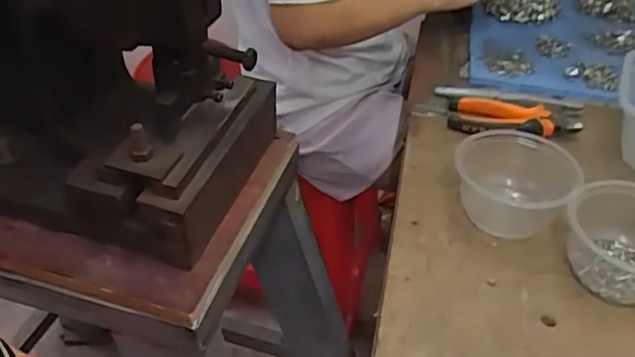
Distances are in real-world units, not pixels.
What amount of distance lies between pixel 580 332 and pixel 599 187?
0.442ft

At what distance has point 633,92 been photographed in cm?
74.0

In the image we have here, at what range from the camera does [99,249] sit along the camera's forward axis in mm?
581

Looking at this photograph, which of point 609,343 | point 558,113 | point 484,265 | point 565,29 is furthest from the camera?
point 565,29

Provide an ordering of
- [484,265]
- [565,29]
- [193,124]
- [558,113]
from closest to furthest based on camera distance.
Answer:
[484,265] → [193,124] → [558,113] → [565,29]

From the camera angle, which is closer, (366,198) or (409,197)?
(409,197)

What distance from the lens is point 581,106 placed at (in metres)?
0.732

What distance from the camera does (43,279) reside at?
0.564 metres

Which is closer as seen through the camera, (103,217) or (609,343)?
(609,343)

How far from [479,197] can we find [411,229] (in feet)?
0.243

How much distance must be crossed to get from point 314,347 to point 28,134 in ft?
1.992

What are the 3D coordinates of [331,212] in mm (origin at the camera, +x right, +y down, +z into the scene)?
(28, 69, 1182)

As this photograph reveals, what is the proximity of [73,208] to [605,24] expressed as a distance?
0.814m

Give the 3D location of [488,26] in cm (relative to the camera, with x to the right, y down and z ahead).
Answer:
(25.5, -22.7, 88.0)

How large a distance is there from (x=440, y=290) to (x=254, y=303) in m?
0.897

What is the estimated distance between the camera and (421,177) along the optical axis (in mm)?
634

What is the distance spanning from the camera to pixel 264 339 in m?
1.104

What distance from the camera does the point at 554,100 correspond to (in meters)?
0.732

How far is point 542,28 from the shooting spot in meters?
0.914

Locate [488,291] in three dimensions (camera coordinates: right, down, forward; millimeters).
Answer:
(150, 99, 516)

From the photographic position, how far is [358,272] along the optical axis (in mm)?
1300

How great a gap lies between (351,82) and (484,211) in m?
0.450

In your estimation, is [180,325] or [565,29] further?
[565,29]
